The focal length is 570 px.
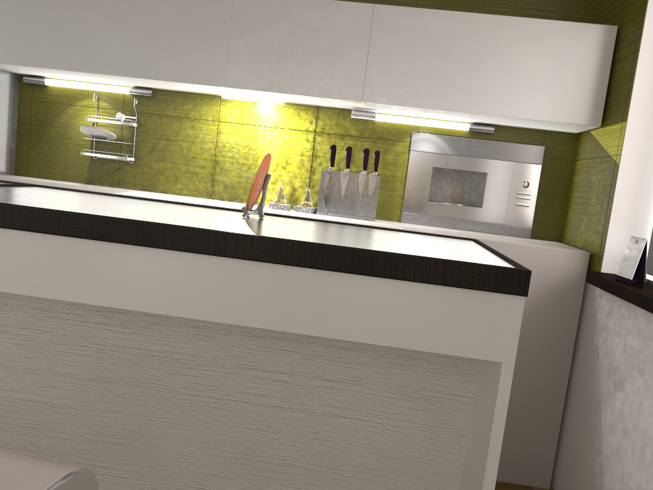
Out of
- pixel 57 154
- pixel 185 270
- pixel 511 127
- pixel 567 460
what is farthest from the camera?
pixel 57 154

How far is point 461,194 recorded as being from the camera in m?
2.89

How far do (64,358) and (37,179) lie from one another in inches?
72.8

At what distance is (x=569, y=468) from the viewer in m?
2.41

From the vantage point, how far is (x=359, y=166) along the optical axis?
2.94 meters

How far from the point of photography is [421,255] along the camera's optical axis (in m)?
1.21

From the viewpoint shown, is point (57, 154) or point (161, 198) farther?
point (57, 154)

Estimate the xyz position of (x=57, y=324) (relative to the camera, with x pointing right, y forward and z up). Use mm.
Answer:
(-697, 1463, -205)

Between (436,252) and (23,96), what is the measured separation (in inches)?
107

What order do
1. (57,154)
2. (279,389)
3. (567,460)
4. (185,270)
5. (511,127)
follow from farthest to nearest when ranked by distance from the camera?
(57,154), (511,127), (567,460), (279,389), (185,270)

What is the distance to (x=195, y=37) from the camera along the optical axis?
2.62m

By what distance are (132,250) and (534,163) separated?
2227 millimetres

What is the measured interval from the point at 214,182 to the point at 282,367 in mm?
1799

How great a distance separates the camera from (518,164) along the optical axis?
2.85 meters

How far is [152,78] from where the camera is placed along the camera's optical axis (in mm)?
2661

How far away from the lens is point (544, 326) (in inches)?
97.6

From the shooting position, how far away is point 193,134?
9.87ft

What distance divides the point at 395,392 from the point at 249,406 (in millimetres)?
373

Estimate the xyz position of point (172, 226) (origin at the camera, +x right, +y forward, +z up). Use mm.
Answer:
(-324, 1188, 40)

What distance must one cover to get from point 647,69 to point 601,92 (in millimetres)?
247

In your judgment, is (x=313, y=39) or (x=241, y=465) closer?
(x=241, y=465)

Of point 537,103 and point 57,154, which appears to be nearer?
point 537,103

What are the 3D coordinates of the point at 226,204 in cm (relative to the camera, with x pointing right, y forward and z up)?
(-49, 277, 20)
